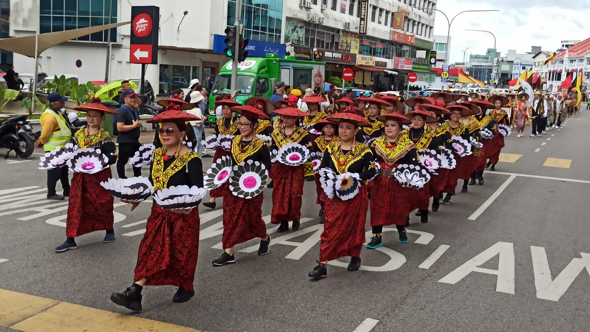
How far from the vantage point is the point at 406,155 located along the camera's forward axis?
744cm

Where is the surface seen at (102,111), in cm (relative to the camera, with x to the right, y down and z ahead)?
(-236, -66, 705)

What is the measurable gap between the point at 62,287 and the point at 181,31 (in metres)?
31.0

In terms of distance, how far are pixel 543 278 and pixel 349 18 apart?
1875 inches

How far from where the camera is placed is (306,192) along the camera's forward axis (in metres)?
11.7

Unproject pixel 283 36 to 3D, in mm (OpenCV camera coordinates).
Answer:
(-822, -9624, 42625)

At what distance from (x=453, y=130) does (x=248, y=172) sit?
5.48 m

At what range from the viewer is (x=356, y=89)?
36812 millimetres

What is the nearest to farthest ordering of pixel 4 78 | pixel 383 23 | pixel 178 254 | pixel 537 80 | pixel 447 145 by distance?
pixel 178 254
pixel 447 145
pixel 4 78
pixel 537 80
pixel 383 23

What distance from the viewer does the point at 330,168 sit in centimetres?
645

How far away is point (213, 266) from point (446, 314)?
8.64 feet

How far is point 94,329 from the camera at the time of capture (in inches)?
187

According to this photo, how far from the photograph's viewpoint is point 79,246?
23.2ft

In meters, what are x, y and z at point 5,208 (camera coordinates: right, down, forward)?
(-4.41, 0.64, 8.77)

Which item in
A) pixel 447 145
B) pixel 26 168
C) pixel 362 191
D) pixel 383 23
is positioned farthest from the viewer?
pixel 383 23

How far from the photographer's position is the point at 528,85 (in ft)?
83.9

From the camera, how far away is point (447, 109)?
33.8 feet

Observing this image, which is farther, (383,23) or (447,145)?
(383,23)

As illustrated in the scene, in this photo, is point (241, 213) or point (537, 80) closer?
point (241, 213)

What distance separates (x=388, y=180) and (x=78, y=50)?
32.9 meters

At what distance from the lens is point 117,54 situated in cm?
3547

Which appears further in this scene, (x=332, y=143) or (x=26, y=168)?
(x=26, y=168)

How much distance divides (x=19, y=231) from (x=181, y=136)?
11.6 feet
